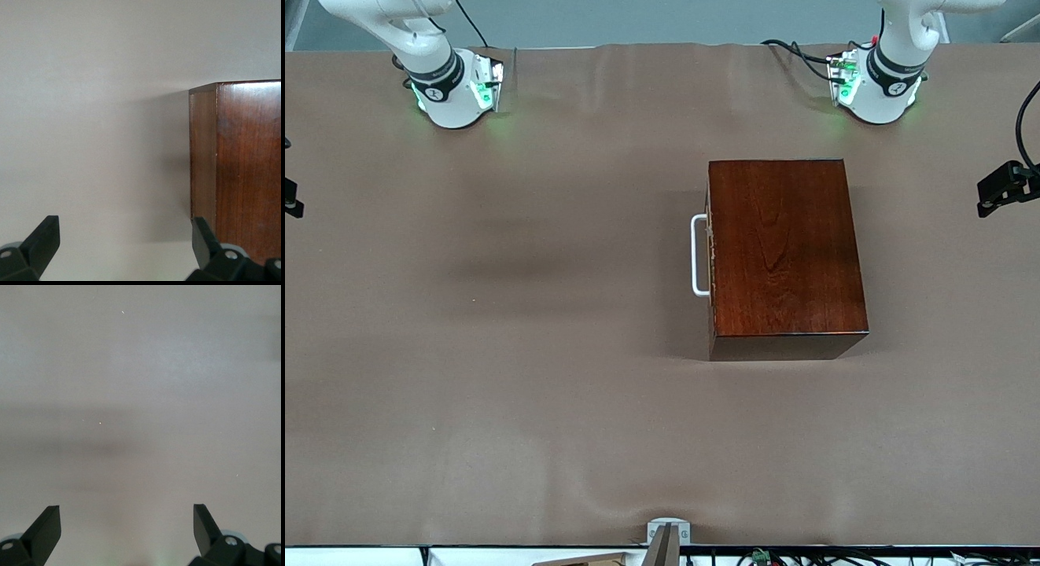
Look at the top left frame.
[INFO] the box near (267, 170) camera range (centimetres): 36.9
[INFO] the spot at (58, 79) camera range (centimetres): 55.9
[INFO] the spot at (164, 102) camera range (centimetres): 56.5
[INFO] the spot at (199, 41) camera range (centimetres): 54.2
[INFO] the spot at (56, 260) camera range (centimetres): 63.7
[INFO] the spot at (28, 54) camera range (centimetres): 55.0
